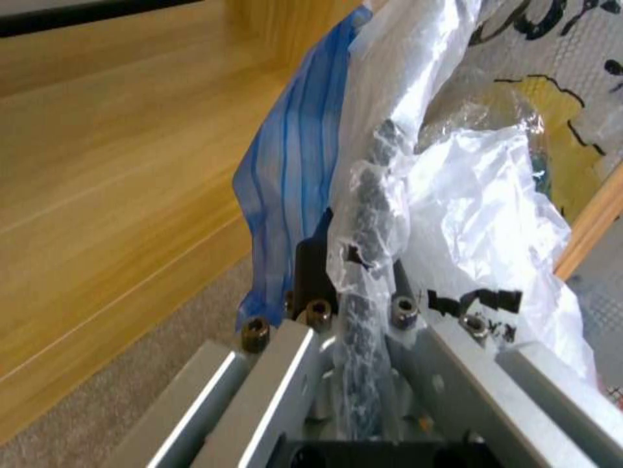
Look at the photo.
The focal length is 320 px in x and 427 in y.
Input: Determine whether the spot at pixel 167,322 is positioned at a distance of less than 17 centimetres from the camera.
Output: nope
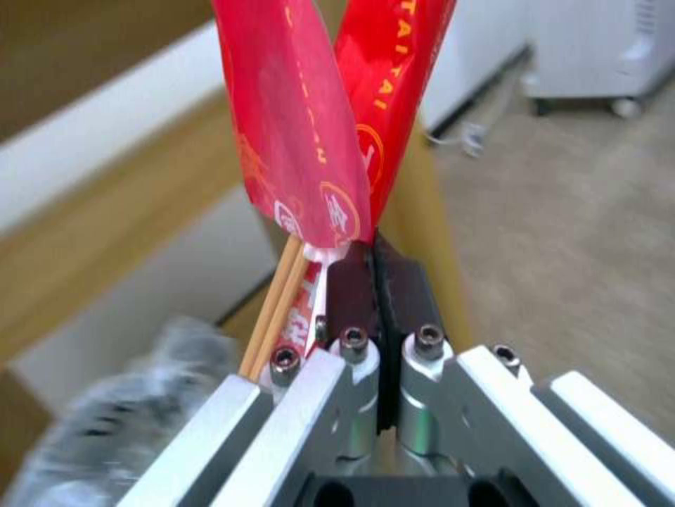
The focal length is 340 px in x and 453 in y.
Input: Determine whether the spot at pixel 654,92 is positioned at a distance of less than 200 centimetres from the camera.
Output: yep
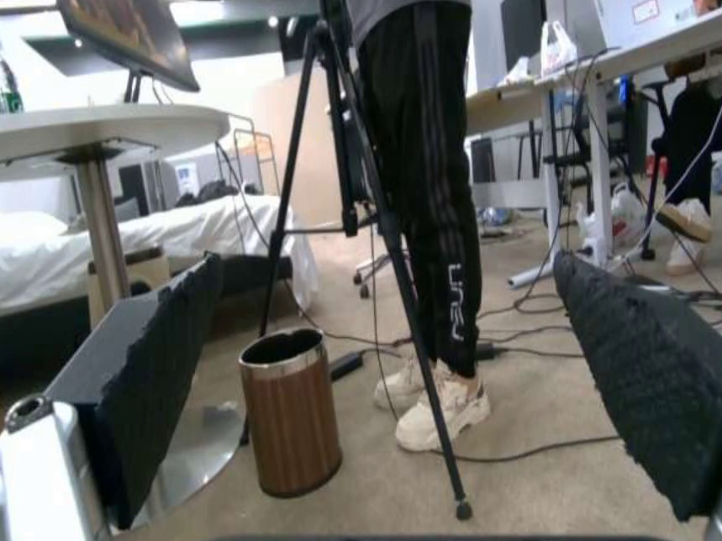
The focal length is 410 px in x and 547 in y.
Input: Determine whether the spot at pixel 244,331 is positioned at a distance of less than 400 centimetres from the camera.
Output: yep
